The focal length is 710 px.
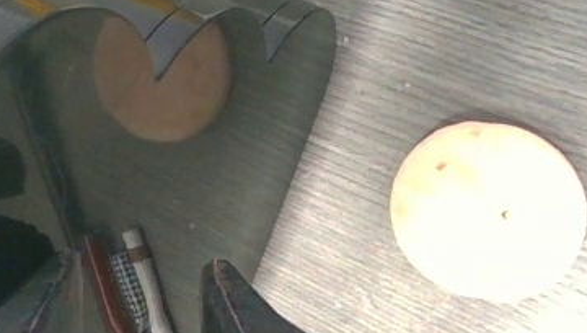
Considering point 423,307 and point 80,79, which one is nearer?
point 80,79

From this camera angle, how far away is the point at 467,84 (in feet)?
0.81

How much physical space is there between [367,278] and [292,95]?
0.08 meters

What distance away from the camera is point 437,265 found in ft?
0.83

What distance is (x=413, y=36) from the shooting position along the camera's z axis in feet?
0.82

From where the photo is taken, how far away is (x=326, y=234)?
0.27m

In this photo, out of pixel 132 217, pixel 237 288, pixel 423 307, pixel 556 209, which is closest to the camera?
pixel 237 288

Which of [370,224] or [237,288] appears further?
[370,224]

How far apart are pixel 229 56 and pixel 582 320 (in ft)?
0.48

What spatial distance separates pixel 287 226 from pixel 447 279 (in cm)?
6.2

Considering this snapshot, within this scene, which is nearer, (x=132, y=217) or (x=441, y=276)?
(x=132, y=217)

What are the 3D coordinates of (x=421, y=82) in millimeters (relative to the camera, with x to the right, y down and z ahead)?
(42, -28, 252)

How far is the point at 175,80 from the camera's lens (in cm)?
16.4

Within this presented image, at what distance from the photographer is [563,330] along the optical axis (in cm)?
25.1

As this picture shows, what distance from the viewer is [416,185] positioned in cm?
24.9

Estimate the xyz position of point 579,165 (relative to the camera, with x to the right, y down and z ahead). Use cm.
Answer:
(8.7, 0.0, 24.0)

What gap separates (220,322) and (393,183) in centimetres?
15.8

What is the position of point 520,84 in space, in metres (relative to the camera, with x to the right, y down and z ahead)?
(0.070, -0.026, 0.242)

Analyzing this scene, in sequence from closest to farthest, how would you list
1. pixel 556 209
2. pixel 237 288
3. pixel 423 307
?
pixel 237 288
pixel 556 209
pixel 423 307

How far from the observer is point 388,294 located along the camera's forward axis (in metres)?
0.27

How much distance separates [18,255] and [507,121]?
16.9 cm

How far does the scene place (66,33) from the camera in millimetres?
122
